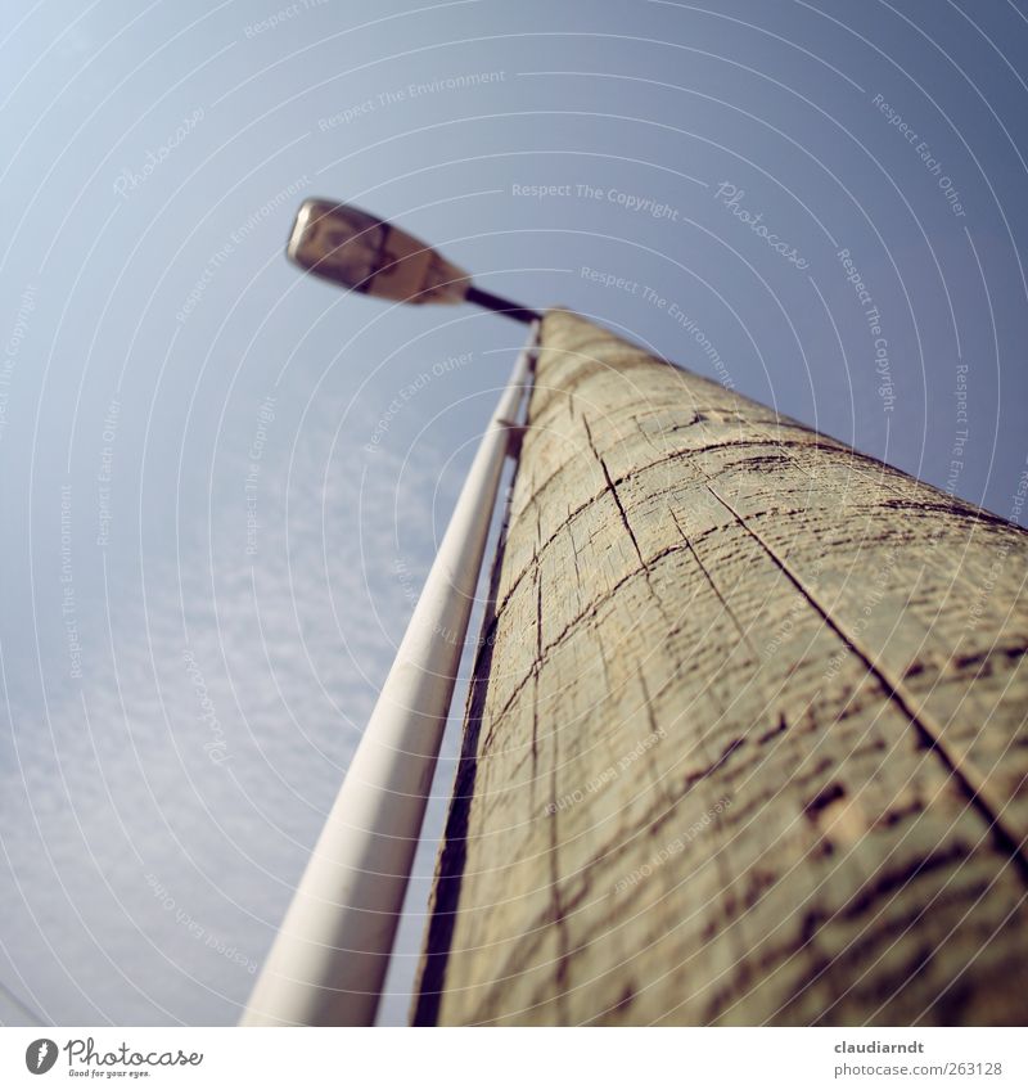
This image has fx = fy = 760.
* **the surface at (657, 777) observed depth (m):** 0.888
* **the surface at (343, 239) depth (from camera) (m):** 2.651
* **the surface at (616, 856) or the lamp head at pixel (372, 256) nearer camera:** surface at (616, 856)
